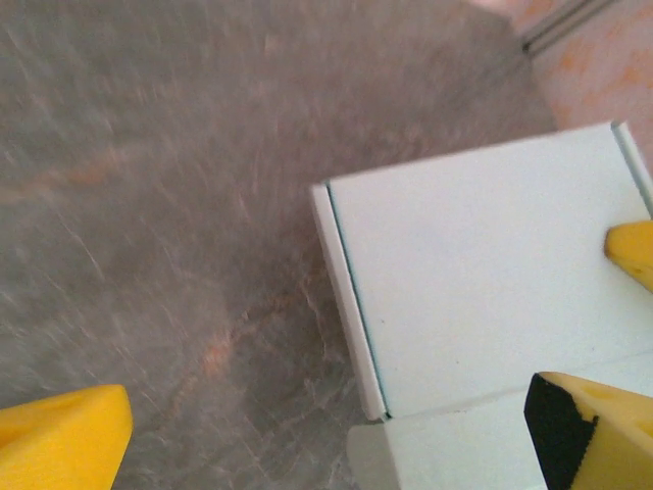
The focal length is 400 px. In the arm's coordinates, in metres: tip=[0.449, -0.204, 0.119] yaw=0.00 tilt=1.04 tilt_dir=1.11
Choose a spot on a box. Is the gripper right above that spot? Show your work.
Box: at (490, 276)
Going straight down, the gripper lands at: (181, 410)
Offset right in the image: about 0.093 m
Offset up in the image: about 0.052 m
Image right, in the arm's axes = (cos(yaw), sin(yaw)) = (cos(0.00), sin(0.00)) = (1.000, 0.000)
Image up, in the arm's axes = (-sin(yaw), cos(yaw)) = (0.000, 1.000)
Move = offset right * image right + offset up * image up = 0.093 * (1.000, 0.000) + 0.052 * (0.000, 1.000) = (0.093, 0.052) m
Goal = tip + move = (0.449, -0.204) + (0.093, 0.052) = (0.542, -0.152) m
Length of the move = sqrt(0.093^2 + 0.052^2) = 0.107 m
Lined up (within 0.02 m)? 0.107 >= 0.02, so no
